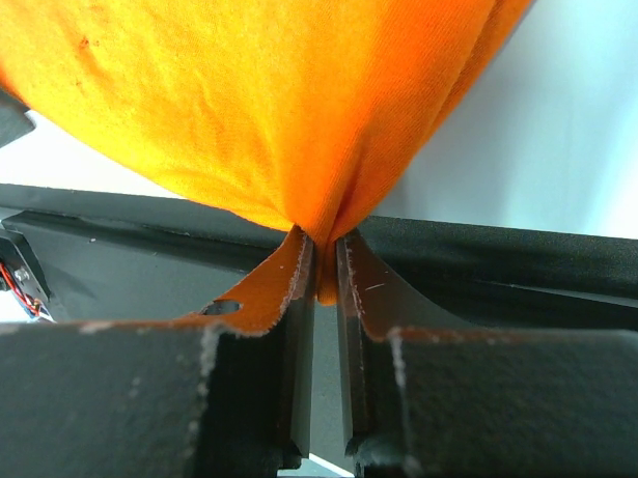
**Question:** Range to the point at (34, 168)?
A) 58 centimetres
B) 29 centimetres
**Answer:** B

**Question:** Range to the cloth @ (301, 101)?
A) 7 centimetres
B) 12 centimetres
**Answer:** B

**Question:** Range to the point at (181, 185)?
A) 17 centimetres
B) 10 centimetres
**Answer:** A

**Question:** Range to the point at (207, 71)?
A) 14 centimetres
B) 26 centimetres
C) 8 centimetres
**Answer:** A

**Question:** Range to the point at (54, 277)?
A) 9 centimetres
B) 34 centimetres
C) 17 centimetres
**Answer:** B

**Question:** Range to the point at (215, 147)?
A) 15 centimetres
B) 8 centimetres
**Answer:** A

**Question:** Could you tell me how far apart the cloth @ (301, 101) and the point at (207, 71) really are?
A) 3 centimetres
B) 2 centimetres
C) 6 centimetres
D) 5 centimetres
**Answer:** D

